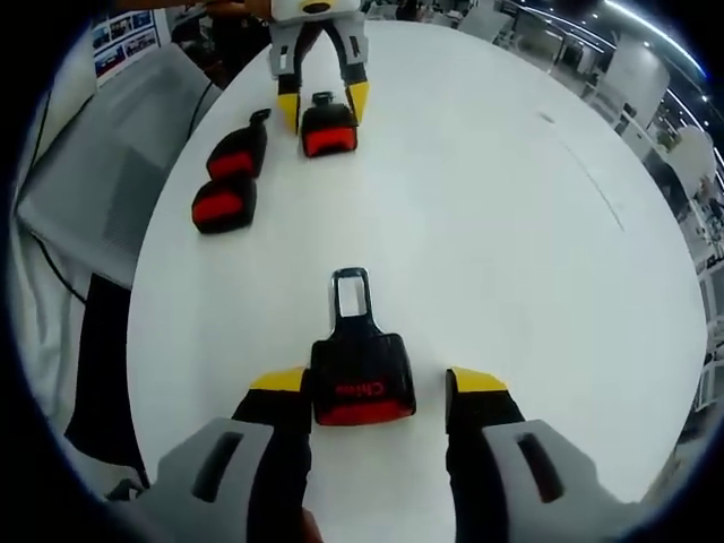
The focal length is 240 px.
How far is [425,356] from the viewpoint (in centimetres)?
13.7

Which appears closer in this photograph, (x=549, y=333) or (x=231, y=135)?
(x=549, y=333)

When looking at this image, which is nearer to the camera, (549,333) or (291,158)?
(549,333)

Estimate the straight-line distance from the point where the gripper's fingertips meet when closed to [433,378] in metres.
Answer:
0.04

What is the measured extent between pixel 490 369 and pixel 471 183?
0.17 metres

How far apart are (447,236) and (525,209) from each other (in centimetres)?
10.1

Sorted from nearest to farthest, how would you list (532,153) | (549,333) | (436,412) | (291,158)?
1. (436,412)
2. (549,333)
3. (291,158)
4. (532,153)

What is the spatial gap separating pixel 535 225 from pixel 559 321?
0.09m

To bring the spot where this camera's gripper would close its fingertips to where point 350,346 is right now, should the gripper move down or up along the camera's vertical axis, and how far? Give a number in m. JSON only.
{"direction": "up", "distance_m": 0.023}

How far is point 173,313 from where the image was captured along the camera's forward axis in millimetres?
142

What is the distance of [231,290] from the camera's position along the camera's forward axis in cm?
15.3

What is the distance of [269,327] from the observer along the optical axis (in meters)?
0.14

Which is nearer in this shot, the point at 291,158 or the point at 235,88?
the point at 291,158

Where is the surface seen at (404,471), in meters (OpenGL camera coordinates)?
(0.021, -0.119, -0.105)

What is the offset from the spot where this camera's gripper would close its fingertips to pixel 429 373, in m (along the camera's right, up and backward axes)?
(0.032, 0.000, -0.007)

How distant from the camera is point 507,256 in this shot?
0.17 m

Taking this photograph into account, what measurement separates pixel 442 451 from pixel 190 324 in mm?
193

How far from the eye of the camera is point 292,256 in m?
0.17

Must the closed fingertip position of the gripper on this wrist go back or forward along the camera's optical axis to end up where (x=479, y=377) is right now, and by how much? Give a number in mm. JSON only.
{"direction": "back", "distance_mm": 33}

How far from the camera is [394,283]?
0.16 metres

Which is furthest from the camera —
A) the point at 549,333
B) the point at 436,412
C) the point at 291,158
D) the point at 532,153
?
the point at 532,153

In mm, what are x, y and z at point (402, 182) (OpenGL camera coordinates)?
(29, 78, -200)

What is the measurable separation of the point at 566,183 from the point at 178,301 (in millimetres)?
447

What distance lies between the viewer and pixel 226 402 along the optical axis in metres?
0.12

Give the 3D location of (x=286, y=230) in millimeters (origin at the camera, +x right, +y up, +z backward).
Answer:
(-63, 31, -175)

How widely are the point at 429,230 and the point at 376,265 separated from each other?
5.1cm

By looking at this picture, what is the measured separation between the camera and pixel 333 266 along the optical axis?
0.16m
